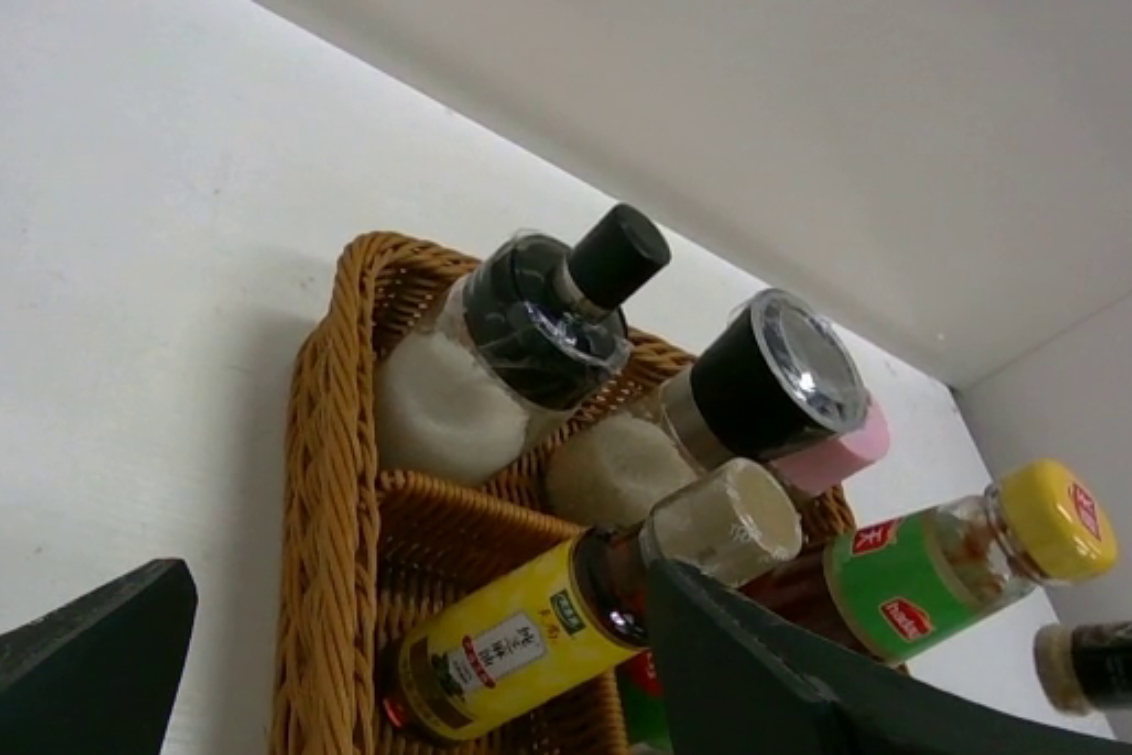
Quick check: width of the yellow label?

39 millimeters

